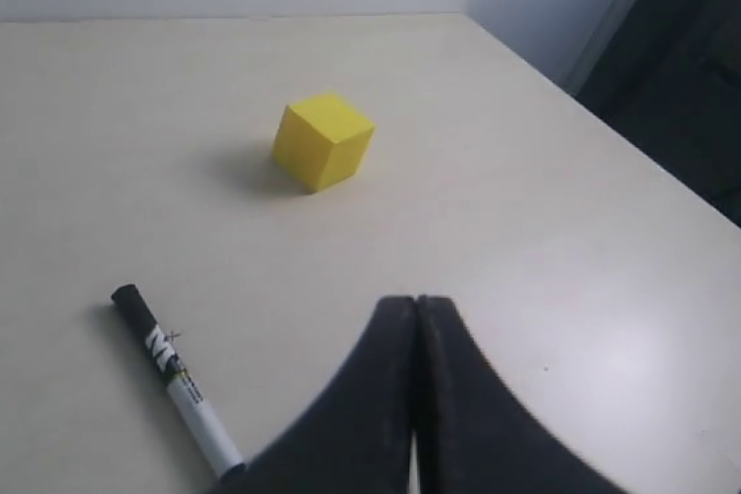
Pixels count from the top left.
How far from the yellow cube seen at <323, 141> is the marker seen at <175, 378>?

Approximately 22.5 centimetres.

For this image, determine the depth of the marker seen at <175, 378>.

Approximately 38.2 centimetres.

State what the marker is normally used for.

Writing or drawing

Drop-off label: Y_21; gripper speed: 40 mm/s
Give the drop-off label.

Y_21

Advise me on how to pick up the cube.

Close the gripper on two opposite faces of the cube and lift it straight up.

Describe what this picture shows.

A yellow cube and a black-and-white marker lie on a pale tabletop, with dark gripper fingers in the foreground.

